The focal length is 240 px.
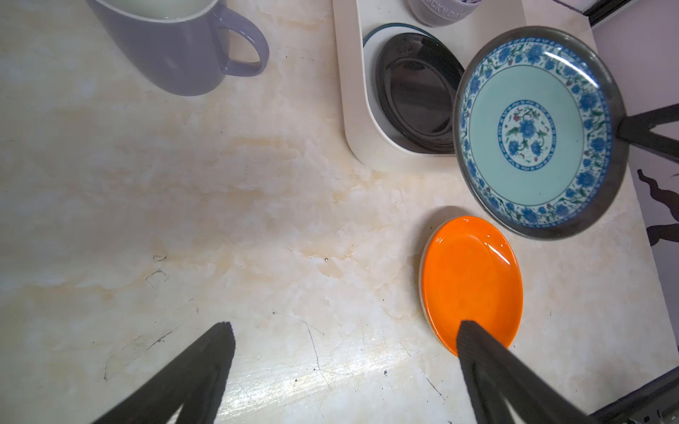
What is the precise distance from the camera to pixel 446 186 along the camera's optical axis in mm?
320

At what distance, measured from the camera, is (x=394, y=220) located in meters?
0.281

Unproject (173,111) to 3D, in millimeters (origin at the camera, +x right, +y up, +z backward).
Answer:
(-156, 79, -219)

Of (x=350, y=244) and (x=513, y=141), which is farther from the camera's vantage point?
(x=350, y=244)

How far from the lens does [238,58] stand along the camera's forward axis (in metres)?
0.249

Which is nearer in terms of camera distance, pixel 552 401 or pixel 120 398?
pixel 552 401

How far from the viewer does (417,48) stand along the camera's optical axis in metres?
0.308

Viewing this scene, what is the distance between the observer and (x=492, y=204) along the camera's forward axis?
0.178m

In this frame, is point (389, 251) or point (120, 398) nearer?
point (120, 398)

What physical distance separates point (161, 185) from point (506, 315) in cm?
40.4

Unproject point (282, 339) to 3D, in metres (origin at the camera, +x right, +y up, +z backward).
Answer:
(-0.055, -0.116, -0.217)

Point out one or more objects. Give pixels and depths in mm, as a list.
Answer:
- lavender ceramic mug [172,48]: 166 mm

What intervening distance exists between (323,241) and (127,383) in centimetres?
18.0

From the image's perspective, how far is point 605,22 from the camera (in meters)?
0.585

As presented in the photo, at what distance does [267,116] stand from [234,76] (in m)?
0.043

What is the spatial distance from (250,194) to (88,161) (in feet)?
0.409

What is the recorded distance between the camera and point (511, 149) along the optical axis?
19.5 cm

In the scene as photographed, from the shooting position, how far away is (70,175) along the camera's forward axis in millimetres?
186
